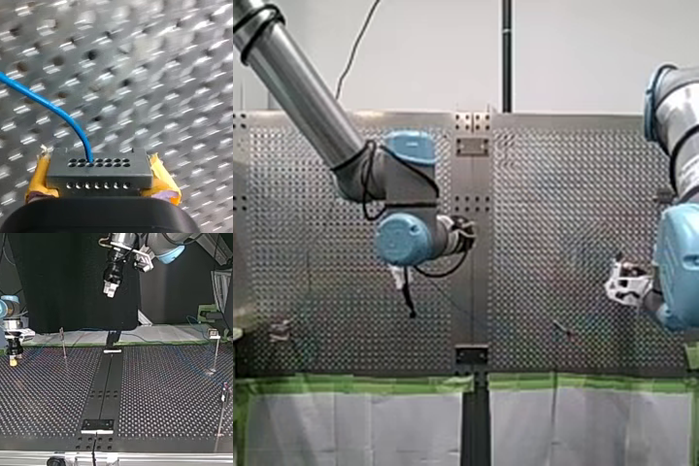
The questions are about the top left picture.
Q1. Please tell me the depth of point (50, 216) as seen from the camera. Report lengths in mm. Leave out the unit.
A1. 78

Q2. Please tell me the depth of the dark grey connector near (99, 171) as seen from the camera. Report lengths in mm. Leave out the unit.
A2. 120

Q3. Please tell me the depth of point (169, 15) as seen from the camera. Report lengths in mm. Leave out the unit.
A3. 168

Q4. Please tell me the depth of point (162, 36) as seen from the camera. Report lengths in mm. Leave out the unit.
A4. 171

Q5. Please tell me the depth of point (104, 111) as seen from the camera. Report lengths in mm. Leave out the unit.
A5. 179

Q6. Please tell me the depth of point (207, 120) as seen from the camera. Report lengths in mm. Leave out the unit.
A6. 200

